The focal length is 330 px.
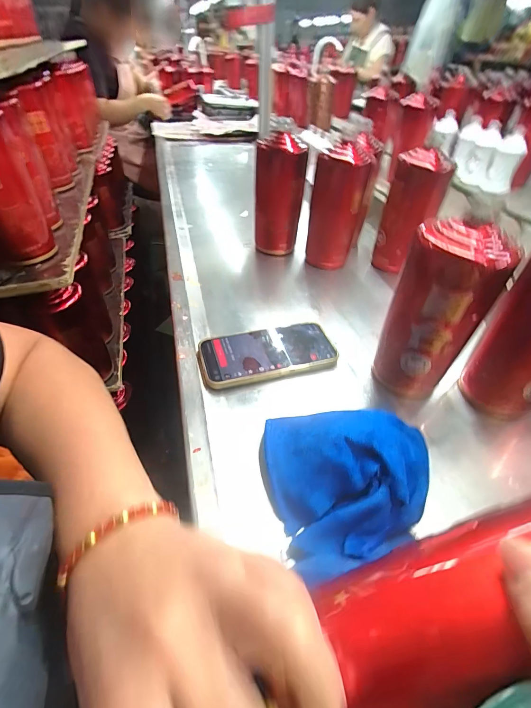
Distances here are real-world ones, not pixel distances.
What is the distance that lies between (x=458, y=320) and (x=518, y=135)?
2.005 ft

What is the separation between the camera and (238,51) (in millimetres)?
1480

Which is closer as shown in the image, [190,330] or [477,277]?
[477,277]

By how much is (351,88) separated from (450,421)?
1549 mm

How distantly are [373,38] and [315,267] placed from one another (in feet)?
5.76

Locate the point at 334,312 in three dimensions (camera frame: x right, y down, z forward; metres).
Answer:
(0.099, -0.060, 0.482)

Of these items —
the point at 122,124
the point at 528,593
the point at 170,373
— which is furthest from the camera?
the point at 122,124

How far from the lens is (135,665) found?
0.355ft

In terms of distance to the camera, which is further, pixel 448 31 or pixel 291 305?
pixel 448 31

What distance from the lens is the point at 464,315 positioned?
279 mm

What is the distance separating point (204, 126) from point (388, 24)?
1022 millimetres

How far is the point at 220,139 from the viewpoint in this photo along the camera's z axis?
1.16m

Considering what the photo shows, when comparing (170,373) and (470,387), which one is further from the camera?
(170,373)

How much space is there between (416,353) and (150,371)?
85.3 cm

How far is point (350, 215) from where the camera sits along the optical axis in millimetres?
510

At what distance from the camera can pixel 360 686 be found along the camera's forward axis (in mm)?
137

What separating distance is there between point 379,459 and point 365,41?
218.4 centimetres

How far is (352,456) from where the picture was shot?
0.25 m

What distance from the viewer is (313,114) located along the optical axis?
105.8 centimetres

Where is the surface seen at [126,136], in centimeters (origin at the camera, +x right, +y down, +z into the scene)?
(-51.1, -79.9, 122.4)

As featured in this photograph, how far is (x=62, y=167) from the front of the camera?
63.1 centimetres

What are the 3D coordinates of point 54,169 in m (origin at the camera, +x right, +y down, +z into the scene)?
(-0.386, -0.337, 0.610)

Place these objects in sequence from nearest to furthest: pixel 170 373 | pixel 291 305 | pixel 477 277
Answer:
1. pixel 477 277
2. pixel 291 305
3. pixel 170 373
